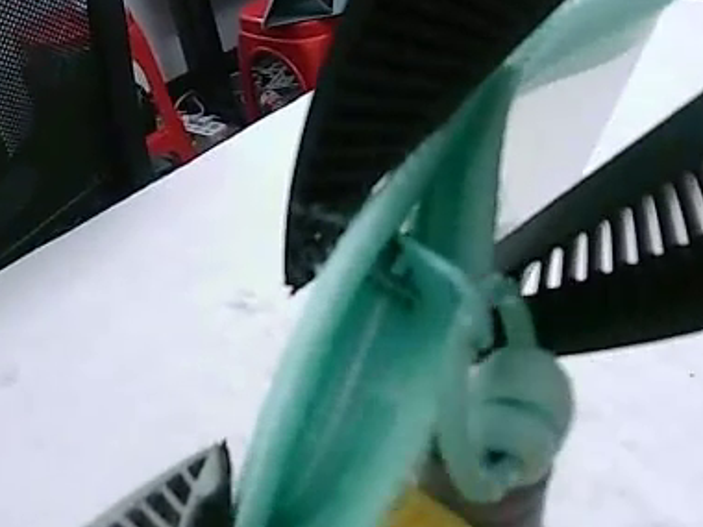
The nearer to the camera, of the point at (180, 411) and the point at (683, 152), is the point at (683, 152).
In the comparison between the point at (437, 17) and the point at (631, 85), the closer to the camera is the point at (437, 17).
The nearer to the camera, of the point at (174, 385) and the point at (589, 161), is the point at (174, 385).
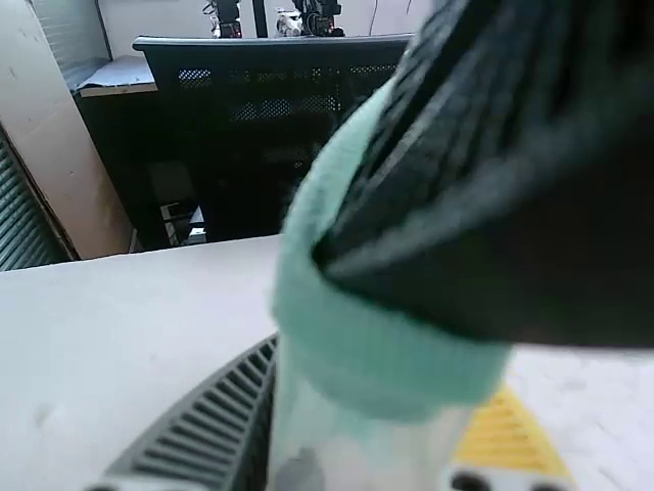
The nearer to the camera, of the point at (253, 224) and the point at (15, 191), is the point at (253, 224).
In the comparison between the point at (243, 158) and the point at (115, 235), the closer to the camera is the point at (243, 158).
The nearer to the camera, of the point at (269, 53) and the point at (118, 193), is the point at (269, 53).
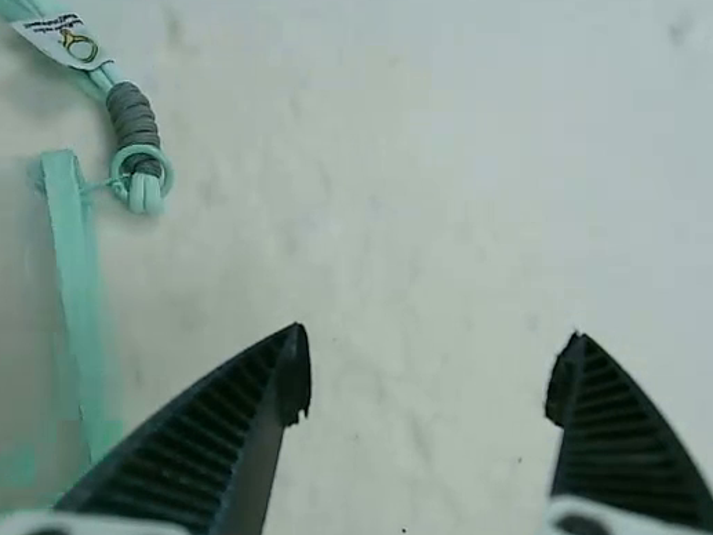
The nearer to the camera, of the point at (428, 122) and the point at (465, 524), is the point at (465, 524).
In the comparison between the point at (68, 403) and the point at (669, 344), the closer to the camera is the point at (68, 403).
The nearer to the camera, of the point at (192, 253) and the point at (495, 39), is the point at (192, 253).
